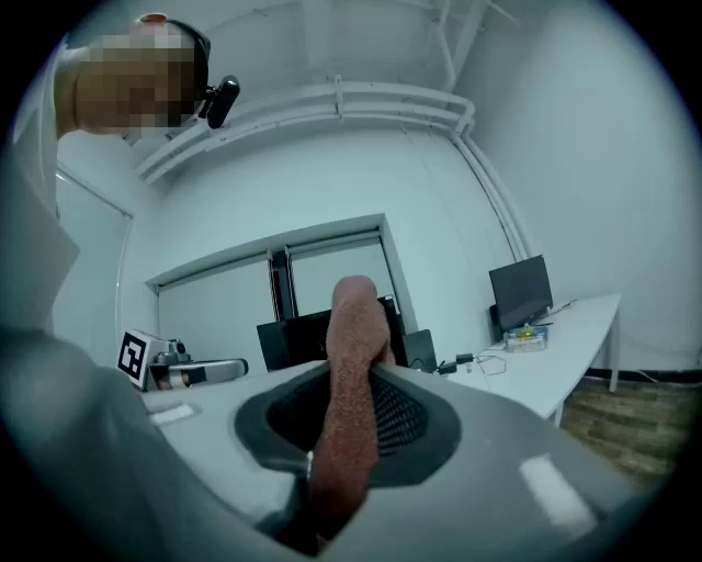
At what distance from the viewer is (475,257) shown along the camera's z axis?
105.7 cm

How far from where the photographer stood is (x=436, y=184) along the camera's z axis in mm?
1184

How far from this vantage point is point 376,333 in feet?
0.339

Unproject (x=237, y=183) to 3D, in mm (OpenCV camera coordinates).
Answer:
(-974, -814, 1121)

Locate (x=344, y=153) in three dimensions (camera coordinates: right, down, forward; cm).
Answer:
(-6.5, -108.9, 121.9)

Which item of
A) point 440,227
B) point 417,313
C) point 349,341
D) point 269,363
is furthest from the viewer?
point 440,227

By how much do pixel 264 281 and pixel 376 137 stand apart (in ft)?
5.370

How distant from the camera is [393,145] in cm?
127.6

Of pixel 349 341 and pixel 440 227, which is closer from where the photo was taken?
pixel 349 341

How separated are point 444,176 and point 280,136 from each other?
1.635 metres

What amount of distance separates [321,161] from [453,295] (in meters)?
1.422

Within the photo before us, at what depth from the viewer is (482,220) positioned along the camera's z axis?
3.758 ft

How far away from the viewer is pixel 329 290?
1.152 metres

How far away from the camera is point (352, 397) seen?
0.090m

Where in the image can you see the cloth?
(358, 319)

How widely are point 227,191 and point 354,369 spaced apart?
1.660m

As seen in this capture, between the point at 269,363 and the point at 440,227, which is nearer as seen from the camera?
the point at 269,363

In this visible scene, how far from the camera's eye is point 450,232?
108.6cm
